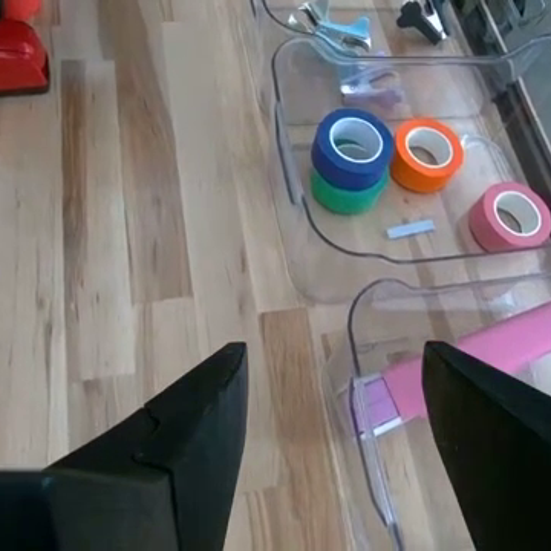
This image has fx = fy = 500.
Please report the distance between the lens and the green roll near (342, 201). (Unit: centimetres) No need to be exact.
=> Approximately 40 centimetres
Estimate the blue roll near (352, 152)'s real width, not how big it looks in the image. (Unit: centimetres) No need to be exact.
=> Approximately 6 centimetres
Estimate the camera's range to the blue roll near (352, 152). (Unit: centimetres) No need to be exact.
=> Approximately 39 centimetres
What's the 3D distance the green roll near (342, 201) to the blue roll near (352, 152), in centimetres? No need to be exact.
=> Approximately 4 centimetres
